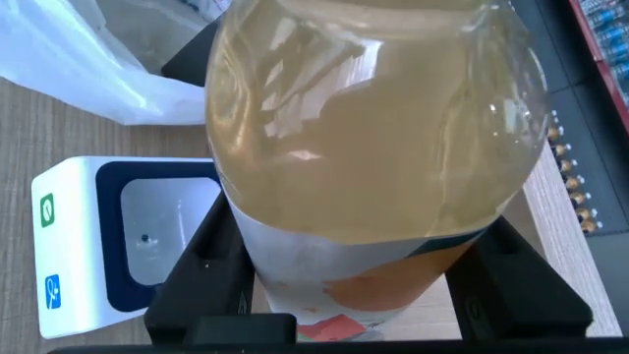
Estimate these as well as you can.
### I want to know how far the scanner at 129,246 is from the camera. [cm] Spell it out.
twenty-two centimetres

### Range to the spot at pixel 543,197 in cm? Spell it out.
twenty-one centimetres

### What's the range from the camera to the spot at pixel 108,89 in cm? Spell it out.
twenty-three centimetres

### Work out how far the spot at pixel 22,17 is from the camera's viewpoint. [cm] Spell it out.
eighteen centimetres

